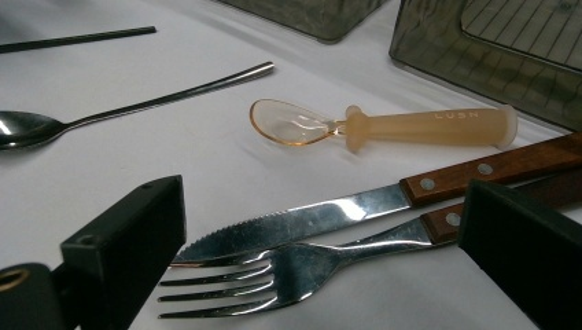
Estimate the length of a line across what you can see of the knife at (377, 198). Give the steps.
Actual size ≈ 1.3 cm
Opposite edges: (375, 188), (382, 215)
Size in pixels = sqrt((382 - 375)^2 + (215 - 188)^2) = 28 px
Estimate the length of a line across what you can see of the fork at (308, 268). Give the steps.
Actual size ≈ 1.9 cm
Opposite edges: (303, 244), (313, 293)
Size in pixels = sqrt((313 - 303)^2 + (293 - 244)^2) = 50 px
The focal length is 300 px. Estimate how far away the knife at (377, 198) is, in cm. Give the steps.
Depth = focal length * actual size / size in pixels = 300 * 1.3 / 28 = 13.9 cm
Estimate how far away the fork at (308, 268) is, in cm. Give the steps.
Depth = focal length * actual size / size in pixels = 300 * 1.9 / 50 = 11.4 cm
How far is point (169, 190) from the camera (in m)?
0.08
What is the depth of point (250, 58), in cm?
20.7
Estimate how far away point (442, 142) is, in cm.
14.8
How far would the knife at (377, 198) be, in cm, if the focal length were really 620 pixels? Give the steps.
Depth = focal length * actual size / size in pixels = 620 * 1.3 / 28 = 28.8 cm
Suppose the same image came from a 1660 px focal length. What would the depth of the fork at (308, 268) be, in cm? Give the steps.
Depth = focal length * actual size / size in pixels = 1660 * 1.9 / 50 = 63.1 cm
